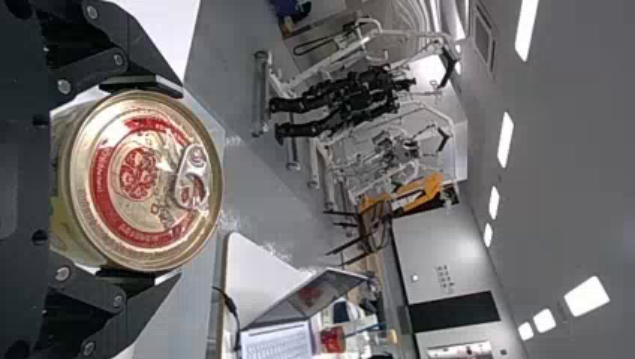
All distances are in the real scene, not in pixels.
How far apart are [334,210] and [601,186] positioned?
9.080 feet

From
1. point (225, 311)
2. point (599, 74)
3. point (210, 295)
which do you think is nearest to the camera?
point (210, 295)

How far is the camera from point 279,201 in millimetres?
2982

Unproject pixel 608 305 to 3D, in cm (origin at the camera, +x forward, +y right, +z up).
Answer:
(330.0, 293.0, -130.8)

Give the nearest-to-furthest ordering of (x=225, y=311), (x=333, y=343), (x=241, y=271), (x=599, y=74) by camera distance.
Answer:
(x=225, y=311)
(x=241, y=271)
(x=333, y=343)
(x=599, y=74)

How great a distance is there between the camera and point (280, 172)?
10.441ft

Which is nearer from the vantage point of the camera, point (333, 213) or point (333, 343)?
point (333, 343)

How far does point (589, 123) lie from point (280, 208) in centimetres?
289.0

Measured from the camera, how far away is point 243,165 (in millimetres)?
2562

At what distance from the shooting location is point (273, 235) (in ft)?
8.780

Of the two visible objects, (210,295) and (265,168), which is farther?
(265,168)

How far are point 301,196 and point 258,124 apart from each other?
99.7cm

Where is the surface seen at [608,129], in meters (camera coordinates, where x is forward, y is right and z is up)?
(2.694, 2.397, 0.409)

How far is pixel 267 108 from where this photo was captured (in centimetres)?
293.6

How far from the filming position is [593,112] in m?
2.816

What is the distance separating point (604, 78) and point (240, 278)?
10.709 ft

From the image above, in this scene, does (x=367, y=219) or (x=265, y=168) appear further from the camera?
(x=367, y=219)

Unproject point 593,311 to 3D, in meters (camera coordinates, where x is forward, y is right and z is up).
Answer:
(3.609, 3.041, -1.499)

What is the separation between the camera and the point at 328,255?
3.794 meters

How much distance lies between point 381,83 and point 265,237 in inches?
61.88

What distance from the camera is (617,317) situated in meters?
3.220

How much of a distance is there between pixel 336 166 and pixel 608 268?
10.092ft

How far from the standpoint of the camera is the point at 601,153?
2.845 m
